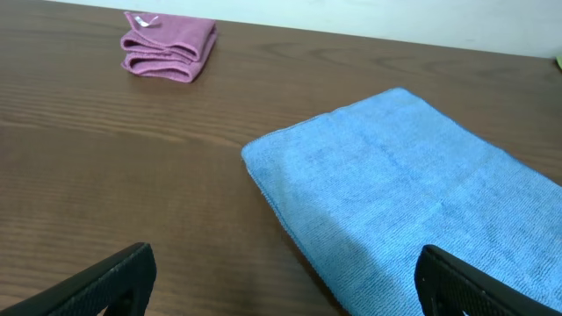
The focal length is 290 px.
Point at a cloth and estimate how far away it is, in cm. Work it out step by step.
Pixel: (167, 46)
Edge pixels: (120, 41), (209, 52)
Size in pixels = sqrt((209 - 120)^2 + (52 - 41)^2) = 90 px
Physical size: about 11.8 cm
Distance from the camera = focal length * physical size / size in pixels = 290 * 11.8 / 90 = 38.0 cm
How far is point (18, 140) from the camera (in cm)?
29.3
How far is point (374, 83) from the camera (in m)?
0.44
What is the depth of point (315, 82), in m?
0.43
